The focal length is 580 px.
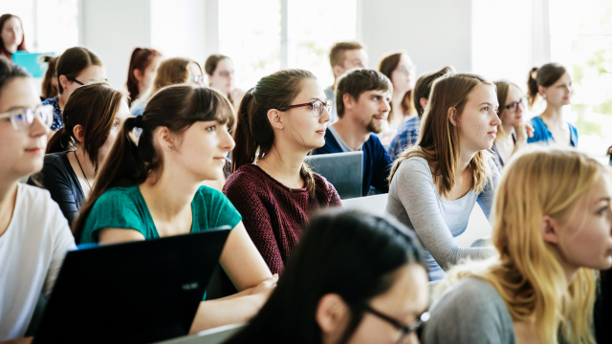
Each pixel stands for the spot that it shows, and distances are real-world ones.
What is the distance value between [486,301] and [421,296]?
319 mm

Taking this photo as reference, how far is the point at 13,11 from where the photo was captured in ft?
20.6

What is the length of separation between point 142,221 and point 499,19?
534 cm

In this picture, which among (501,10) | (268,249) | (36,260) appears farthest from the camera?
(501,10)

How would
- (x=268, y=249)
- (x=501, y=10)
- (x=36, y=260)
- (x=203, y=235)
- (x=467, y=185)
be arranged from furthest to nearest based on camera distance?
(x=501, y=10) → (x=467, y=185) → (x=268, y=249) → (x=36, y=260) → (x=203, y=235)

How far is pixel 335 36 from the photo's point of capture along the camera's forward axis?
6.66m

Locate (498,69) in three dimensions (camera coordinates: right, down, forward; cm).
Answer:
(199, -106, 599)

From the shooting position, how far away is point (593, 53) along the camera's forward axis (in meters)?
5.44

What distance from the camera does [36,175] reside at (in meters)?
2.05

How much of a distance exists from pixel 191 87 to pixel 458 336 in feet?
3.19

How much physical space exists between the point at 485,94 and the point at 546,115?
2.44 meters

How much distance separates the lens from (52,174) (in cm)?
211

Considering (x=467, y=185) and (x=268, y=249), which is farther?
(x=467, y=185)

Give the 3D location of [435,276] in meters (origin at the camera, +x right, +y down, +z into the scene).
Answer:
(0.45, 0.37, 2.02)

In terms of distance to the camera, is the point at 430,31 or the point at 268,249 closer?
the point at 268,249

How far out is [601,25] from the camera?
535 centimetres

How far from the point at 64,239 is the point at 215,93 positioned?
1.93 ft

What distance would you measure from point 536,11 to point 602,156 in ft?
5.16

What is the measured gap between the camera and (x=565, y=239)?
1.18 meters

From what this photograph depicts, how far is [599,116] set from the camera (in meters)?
5.46

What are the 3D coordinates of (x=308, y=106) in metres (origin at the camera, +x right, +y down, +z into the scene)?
(0.01, -0.24, 2.15)

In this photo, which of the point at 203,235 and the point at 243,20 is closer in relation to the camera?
the point at 203,235

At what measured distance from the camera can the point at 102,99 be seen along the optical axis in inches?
87.4
